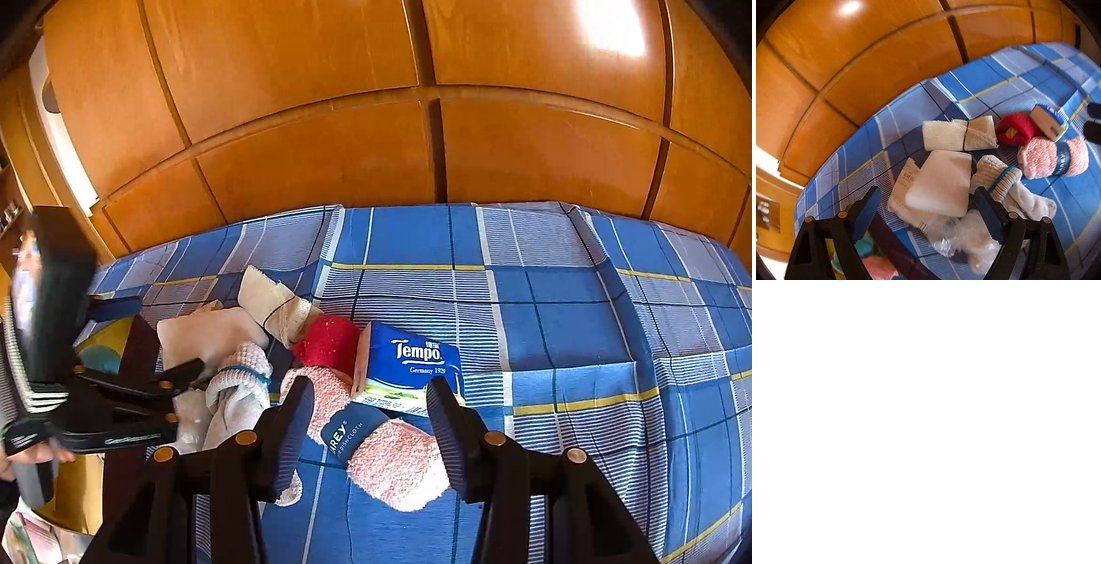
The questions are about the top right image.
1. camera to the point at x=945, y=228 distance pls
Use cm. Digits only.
12.4
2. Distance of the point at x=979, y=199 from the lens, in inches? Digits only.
3.8
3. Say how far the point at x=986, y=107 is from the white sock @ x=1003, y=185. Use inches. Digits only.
5.8
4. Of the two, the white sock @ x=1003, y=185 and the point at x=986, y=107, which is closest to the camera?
white sock @ x=1003, y=185
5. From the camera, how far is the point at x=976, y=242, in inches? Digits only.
4.0
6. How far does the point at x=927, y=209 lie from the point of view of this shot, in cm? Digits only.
11.2
